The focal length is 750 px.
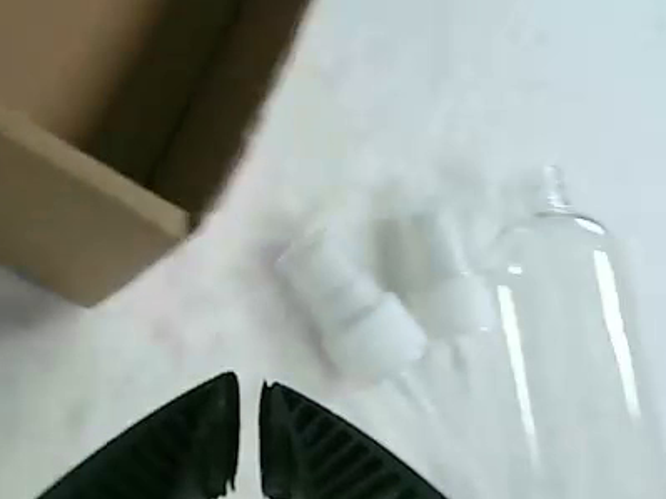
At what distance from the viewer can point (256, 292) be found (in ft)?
0.709

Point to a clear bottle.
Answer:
(578, 376)

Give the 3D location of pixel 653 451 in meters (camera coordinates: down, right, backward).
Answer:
(0.073, 0.115, -0.272)

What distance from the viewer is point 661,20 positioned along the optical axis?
0.376m

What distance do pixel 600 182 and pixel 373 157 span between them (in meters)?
0.111

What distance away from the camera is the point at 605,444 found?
25.9cm

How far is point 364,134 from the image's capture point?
0.247m

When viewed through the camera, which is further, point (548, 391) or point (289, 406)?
point (548, 391)

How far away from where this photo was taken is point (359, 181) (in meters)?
0.240

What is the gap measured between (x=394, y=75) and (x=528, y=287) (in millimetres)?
87

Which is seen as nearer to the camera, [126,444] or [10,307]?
[126,444]

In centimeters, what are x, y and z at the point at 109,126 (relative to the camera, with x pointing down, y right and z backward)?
(-3.3, -5.9, -20.0)

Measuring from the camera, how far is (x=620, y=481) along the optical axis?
10.13 inches

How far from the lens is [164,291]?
0.667 ft

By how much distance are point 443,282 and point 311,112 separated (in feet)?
0.221

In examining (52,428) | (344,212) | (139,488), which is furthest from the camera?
(344,212)

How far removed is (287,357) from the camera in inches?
8.38

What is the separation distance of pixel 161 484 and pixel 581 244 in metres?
0.223
